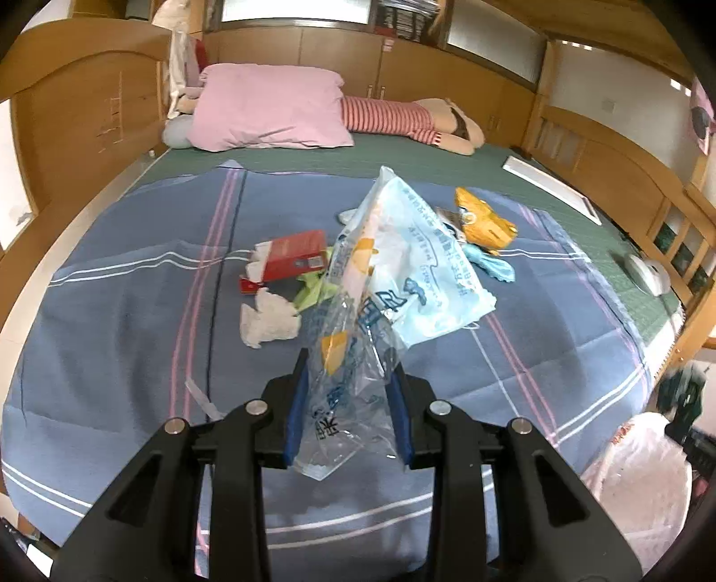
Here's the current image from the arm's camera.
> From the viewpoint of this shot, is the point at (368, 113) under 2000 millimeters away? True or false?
true
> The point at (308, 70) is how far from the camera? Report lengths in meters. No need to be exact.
~0.76 meters
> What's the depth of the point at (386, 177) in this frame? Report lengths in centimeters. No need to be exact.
~11 centimeters
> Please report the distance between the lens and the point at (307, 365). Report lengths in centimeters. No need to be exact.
~10 centimeters
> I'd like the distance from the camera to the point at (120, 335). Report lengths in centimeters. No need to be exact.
~22 centimeters
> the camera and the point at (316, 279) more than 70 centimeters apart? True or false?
false
